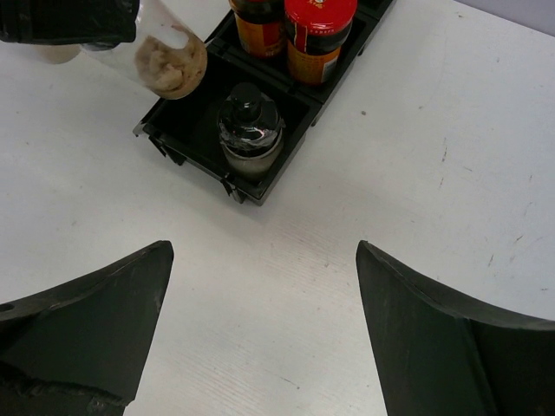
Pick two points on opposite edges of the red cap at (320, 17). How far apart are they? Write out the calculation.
Real size ≈ 5.8 cm
Opposite edges: (288, 17), (352, 17)
Size in the image = 352 - 288 = 64 px
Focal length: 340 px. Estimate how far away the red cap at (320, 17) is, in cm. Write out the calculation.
Distance from the camera = focal length × real size / size in the image = 340 × 5.8 / 64 = 30.8 cm
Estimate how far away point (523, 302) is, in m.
0.372
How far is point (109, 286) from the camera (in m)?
0.097
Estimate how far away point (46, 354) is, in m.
0.070
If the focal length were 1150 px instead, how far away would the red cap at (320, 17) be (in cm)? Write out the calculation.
Distance from the camera = focal length × real size / size in the image = 1150 × 5.8 / 64 = 104.2 cm
